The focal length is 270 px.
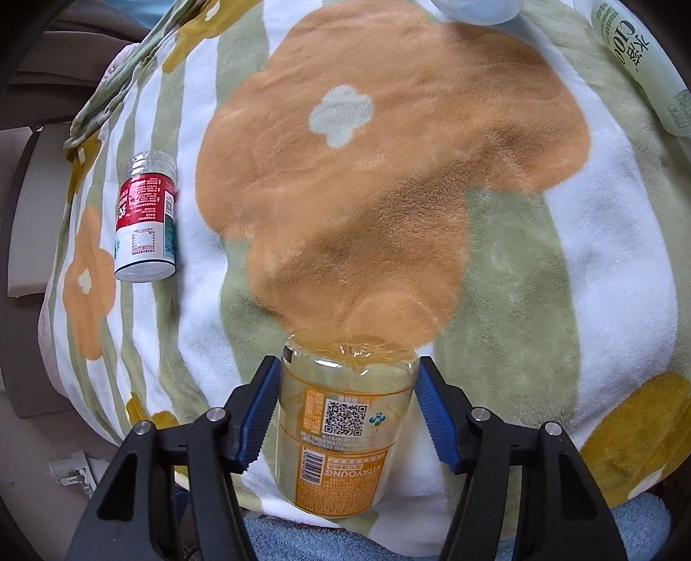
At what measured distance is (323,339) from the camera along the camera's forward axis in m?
0.114

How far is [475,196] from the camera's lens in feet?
0.349

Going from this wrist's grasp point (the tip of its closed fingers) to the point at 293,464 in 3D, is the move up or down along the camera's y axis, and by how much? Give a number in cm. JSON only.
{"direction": "down", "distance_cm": 3.4}

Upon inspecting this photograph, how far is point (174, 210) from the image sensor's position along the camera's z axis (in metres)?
0.209

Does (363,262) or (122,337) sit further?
(122,337)

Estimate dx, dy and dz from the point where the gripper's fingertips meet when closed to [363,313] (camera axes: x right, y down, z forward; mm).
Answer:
(8, -27, 9)

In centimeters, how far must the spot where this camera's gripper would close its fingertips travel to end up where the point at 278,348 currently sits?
5.6

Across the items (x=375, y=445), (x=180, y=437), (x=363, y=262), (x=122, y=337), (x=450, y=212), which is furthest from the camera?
(x=122, y=337)

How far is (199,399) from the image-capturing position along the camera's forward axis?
0.691ft

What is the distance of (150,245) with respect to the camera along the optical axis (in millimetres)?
171

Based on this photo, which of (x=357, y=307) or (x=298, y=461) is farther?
(x=357, y=307)

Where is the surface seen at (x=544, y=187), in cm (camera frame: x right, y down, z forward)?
(9.1, -4.9, 8.9)

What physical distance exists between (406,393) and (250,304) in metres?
0.116

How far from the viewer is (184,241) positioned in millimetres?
202

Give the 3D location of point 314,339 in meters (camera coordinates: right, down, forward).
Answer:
(-0.013, 0.019, 0.110)

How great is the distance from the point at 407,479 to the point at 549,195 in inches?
6.52

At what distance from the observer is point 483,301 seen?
107mm

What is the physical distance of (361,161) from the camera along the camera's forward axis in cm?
13.1

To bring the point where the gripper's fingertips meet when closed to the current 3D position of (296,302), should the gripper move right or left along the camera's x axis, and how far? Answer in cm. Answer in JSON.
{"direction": "left", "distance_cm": 3.0}

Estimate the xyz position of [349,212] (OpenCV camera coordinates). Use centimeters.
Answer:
(0.2, -4.4, 13.6)

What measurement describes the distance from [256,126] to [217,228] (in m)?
0.085

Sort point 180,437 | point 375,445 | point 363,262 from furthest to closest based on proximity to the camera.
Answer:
point 363,262 > point 375,445 > point 180,437

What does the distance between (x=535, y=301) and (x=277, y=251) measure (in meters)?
0.142

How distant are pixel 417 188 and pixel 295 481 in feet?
0.478

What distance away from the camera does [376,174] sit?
0.127 metres

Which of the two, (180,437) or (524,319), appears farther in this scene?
(524,319)

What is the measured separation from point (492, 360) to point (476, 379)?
0.039 ft
